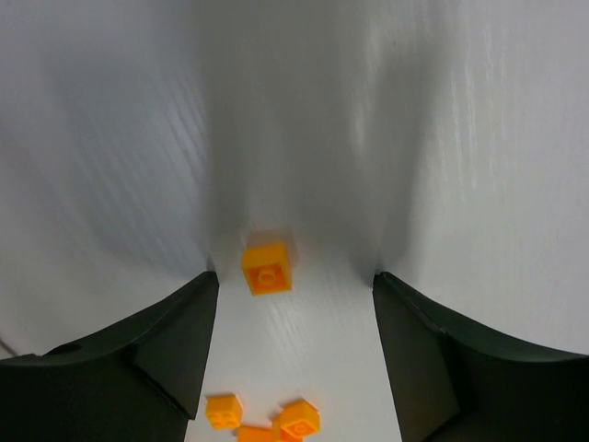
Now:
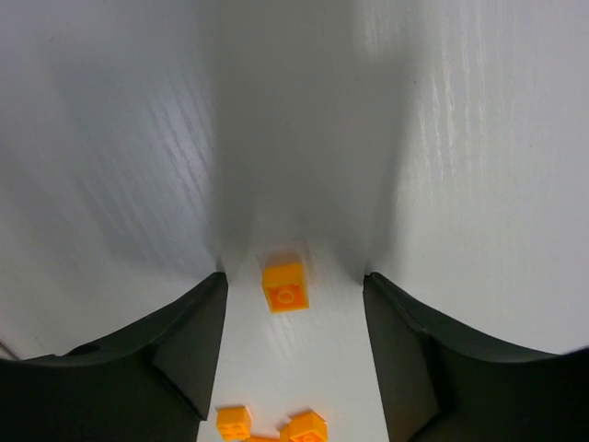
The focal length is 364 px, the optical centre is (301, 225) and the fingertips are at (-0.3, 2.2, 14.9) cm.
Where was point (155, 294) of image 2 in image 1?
[147, 290]
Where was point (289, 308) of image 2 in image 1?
[272, 291]
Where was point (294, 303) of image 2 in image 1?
[281, 288]
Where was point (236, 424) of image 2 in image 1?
[225, 412]
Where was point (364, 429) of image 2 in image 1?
[359, 420]
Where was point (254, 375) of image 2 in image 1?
[243, 363]
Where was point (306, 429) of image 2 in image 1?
[297, 419]
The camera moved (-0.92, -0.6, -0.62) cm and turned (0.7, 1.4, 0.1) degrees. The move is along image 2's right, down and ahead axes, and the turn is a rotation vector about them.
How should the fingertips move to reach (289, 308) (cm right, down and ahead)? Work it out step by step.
In image 1: (272, 291)
Lens distortion: small
With the camera's turn undone = (272, 291) rotated by (-0.7, -1.4, -0.1) degrees = (263, 296)
Parallax in x = 263 - 289 = -26 px
Pixels from centre = 263 - 301 = -38 px
Depth = (focal length * move right - pixels from centre * move ahead) / parallax = (364 * (-0.92) - (-38) * (-0.62)) / (-26) = (-334.88 - 23.56) / (-26) = -358.44 / (-26) = 13.8 cm
Right of the camera = (x - centre x) * depth / focal length = (289 - 301) * 13.8 / 364 = -0.5 cm
Down from the camera = (y - centre y) * depth / focal length = (308 - 225) * 13.8 / 364 = 3.1 cm
Offset = (right, down, depth) - fingertips = (-0.5, 3.1, 13.8) - (-0.3, 2.2, 14.9) = (-0.2, 0.9, -1.1) cm
Between the fingers? yes
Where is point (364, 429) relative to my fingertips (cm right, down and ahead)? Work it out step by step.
In image 1: (359, 420)
Lens distortion: small, but there's too little parallax to triangulate reliably
Depth: about 21.3 cm
Right of the camera: about 3.8 cm
Down from the camera: about 12.1 cm
Offset = (right, down, depth) - fingertips = (3.8, 12.1, 21.3) - (-0.3, 2.2, 14.9) = (4.1, 9.9, 6.4) cm
Between the fingers? no
